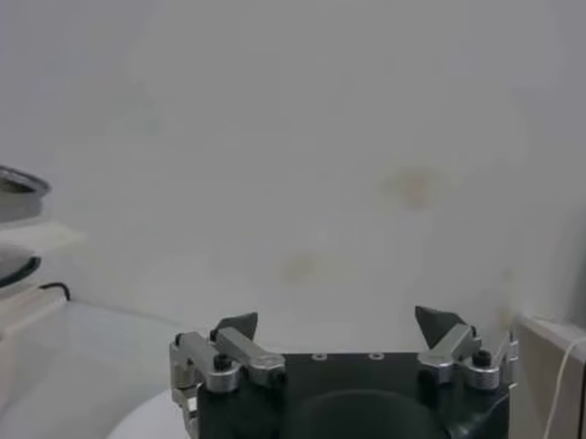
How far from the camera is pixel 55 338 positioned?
54.6 centimetres

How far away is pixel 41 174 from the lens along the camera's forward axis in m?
0.677

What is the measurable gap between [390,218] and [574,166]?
341mm

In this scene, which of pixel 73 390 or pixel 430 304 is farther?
pixel 430 304

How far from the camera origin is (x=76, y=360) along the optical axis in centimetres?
50.5

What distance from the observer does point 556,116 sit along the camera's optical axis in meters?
0.648

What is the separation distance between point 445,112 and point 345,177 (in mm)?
201

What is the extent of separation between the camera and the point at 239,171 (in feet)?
2.163

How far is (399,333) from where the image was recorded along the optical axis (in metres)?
0.685

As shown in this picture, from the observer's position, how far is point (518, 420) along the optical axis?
27.48 inches

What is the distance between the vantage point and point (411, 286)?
676mm

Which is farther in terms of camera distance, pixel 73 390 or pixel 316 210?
pixel 316 210

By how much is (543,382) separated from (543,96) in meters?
0.485

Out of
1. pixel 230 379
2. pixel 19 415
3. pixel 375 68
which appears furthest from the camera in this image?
pixel 375 68

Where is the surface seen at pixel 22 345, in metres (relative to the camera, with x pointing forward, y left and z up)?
(0.515, 0.341, -0.159)

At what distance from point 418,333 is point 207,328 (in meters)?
0.371

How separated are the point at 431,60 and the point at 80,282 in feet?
2.265

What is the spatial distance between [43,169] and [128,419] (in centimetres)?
47.4

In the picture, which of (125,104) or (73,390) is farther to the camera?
(125,104)

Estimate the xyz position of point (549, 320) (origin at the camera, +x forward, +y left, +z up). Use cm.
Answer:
(65.9, -45.5, -17.9)

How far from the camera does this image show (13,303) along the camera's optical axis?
325 millimetres

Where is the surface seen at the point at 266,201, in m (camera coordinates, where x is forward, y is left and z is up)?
(0.663, 0.042, 0.031)

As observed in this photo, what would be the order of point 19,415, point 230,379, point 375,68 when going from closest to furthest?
point 230,379 → point 19,415 → point 375,68
